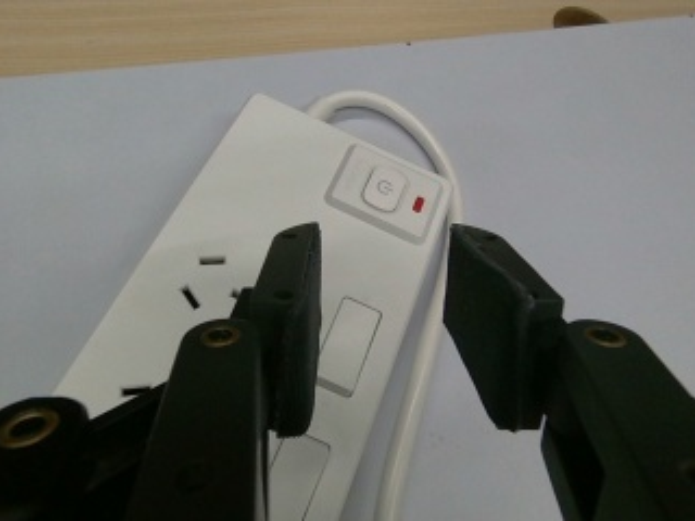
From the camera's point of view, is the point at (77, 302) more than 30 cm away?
No
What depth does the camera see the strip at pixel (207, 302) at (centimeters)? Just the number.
14.5
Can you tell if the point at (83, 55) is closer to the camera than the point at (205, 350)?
No
